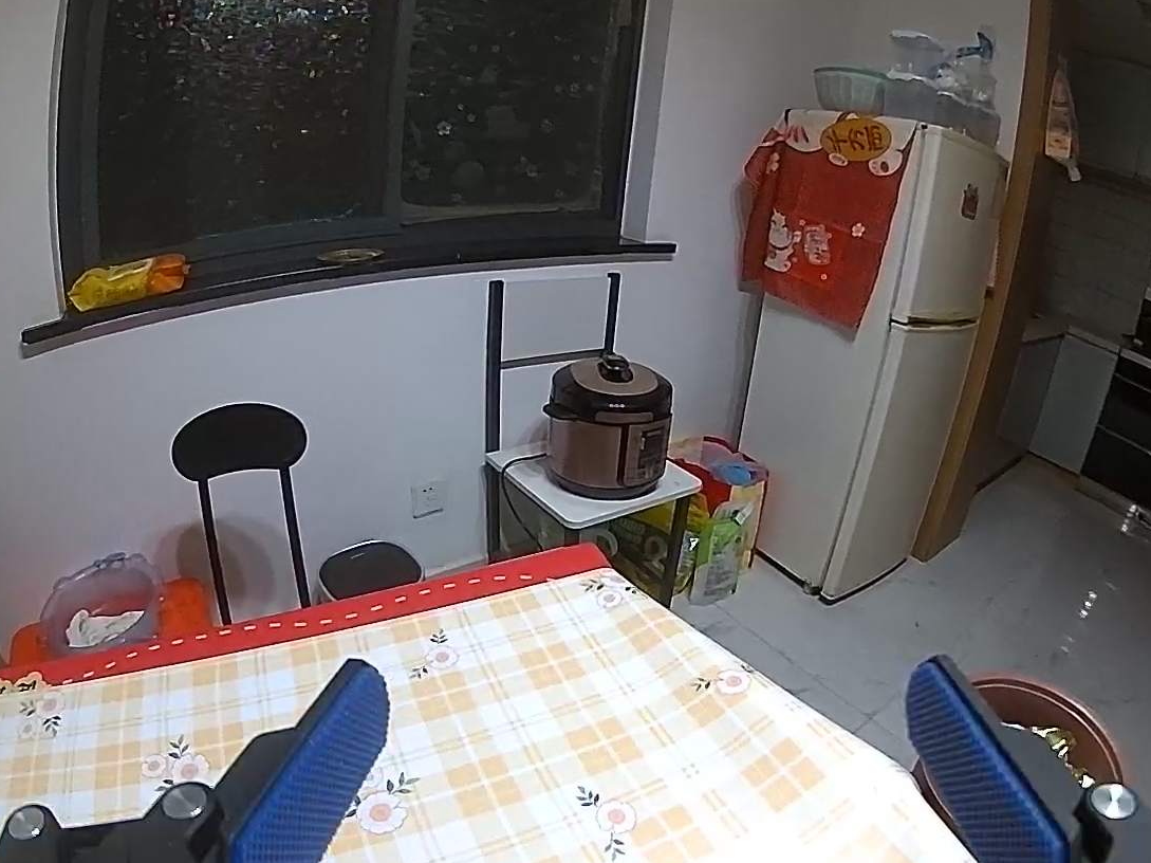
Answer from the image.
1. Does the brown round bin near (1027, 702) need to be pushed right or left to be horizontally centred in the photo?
Left
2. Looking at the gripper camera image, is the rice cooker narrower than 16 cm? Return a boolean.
False
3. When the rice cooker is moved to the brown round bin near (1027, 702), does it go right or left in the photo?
Right
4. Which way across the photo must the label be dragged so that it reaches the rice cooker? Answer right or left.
Left
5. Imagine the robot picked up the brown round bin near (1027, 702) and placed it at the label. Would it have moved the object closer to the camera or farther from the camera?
Farther
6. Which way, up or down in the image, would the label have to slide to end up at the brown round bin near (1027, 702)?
Down
